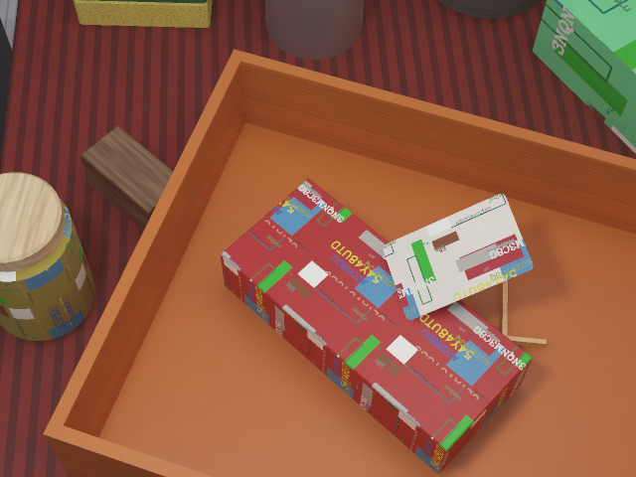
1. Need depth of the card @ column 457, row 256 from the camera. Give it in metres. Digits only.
0.661
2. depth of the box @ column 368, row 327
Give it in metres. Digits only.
0.661
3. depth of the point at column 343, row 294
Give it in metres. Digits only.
0.672
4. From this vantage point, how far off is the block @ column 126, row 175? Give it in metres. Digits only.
0.727
